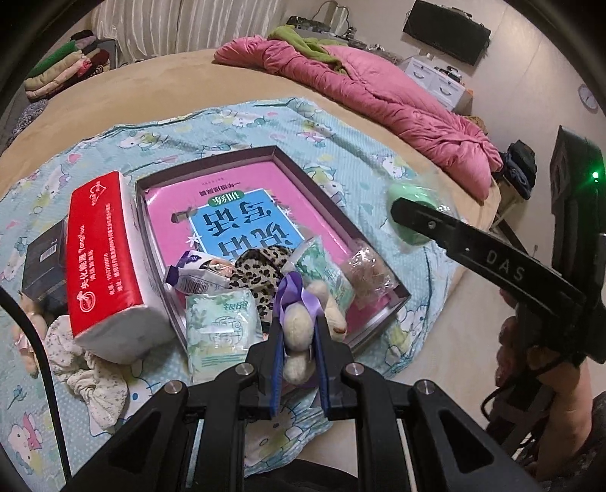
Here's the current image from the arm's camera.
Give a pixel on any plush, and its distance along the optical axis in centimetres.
(299, 333), 10.5 cm
